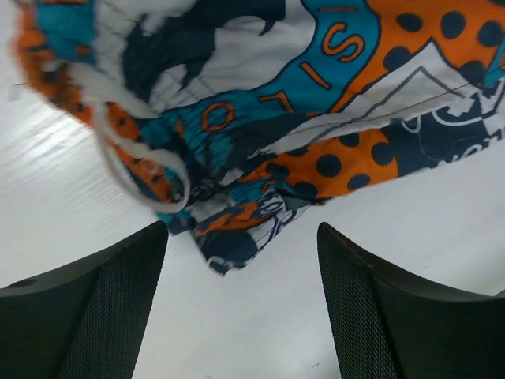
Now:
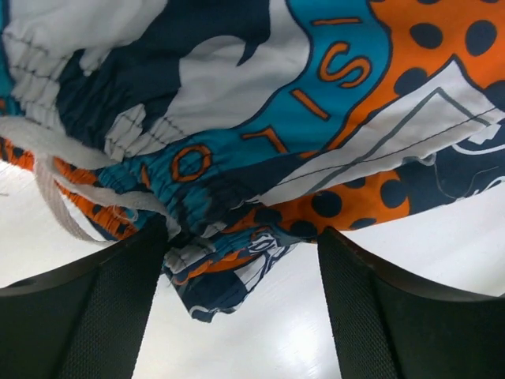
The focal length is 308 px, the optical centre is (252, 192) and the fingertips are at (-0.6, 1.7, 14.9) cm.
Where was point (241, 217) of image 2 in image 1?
[255, 168]
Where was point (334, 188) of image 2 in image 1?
[333, 145]
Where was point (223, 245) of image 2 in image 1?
[239, 194]
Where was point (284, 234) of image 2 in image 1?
[290, 191]
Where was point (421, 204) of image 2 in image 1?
[408, 166]
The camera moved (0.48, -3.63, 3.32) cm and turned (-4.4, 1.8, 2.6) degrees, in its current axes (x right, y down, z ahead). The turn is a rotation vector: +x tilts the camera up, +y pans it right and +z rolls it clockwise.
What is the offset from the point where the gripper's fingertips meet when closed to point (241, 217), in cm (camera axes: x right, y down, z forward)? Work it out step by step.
Same point in image 1: (255, 168)
Lens distortion: small
Corrected for the turn = (255, 168) rotated by (4.4, -1.8, -2.6) degrees = (244, 144)
Disparity in y = 144 − 217 = -73 px
Pixels from centre = 144 − 192 = -48 px
Depth = (focal length × move down − pixels from centre × move ahead) ÷ disparity = (308 × (-3.63) − (-48) × 3.32) ÷ (-73) = (-1118.04 − (-159.36)) ÷ (-73) = -958.68 ÷ (-73) = 13.1 cm
Right of the camera = (x − centre x) × depth ÷ focal length = (241 − 252) × 13.1 ÷ 308 = -0.5 cm
Down from the camera = (y − centre y) × depth ÷ focal length = (217 − 192) × 13.1 ÷ 308 = 1.1 cm
Offset = (right, down, depth) − fingertips = (-0.5, 1.1, 13.1) − (-0.6, 1.7, 14.9) = (0.1, -0.6, -1.8) cm
Between the fingers? maybe
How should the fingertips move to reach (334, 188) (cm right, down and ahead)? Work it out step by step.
Same point in image 1: (333, 145)
Lens distortion: small
Corrected for the turn = (333, 145) rotated by (4.4, -1.8, -2.6) degrees = (321, 117)
Disparity in y = 117 − 188 = -71 px
Pixels from centre = 117 − 192 = -75 px
Depth = (focal length × move down − pixels from centre × move ahead) ÷ disparity = (308 × (-3.63) − (-75) × 3.32) ÷ (-71) = (-1118.04 − (-249)) ÷ (-71) = -869.04 ÷ (-71) = 12.2 cm
Right of the camera = (x − centre x) × depth ÷ focal length = (334 − 252) × 12.2 ÷ 308 = 3.2 cm
Down from the camera = (y − centre y) × depth ÷ focal length = (188 − 192) × 12.2 ÷ 308 = -0.2 cm
Offset = (right, down, depth) − fingertips = (3.2, -0.2, 12.2) − (-0.6, 1.7, 14.9) = (3.8, -1.9, -2.7) cm
Between the fingers? no
